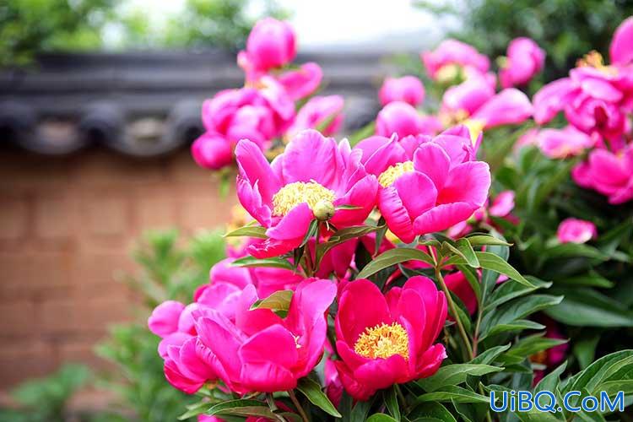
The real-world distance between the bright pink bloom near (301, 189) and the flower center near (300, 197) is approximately 1.3 centimeters.
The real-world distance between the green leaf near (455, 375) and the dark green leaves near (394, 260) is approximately 10.0 centimeters.
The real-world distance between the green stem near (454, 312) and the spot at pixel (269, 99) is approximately 37.7 centimeters.
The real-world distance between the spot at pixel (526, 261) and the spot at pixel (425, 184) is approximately 31.2 centimeters.
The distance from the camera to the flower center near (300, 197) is 80.7 centimeters.
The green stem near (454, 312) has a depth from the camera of 82.8 centimeters.
